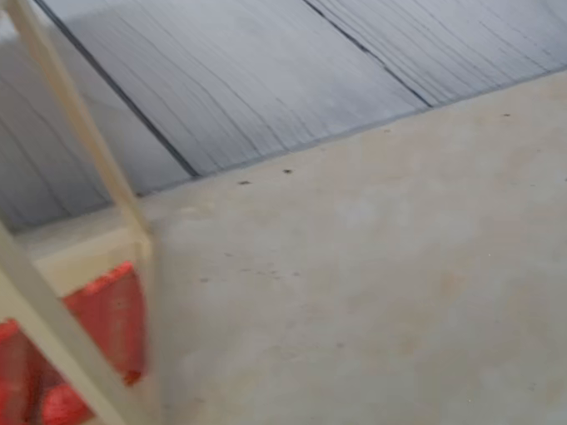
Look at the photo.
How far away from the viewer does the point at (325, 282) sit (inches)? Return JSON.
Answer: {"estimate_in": 15.5}
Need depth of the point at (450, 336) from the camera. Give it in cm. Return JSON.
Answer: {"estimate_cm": 34.4}
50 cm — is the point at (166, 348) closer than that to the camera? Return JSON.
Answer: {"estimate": true}
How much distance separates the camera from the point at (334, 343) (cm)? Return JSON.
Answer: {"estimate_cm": 36.3}
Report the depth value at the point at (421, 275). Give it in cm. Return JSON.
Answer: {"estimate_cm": 37.5}
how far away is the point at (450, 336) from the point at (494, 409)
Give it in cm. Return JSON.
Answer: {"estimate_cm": 4.8}
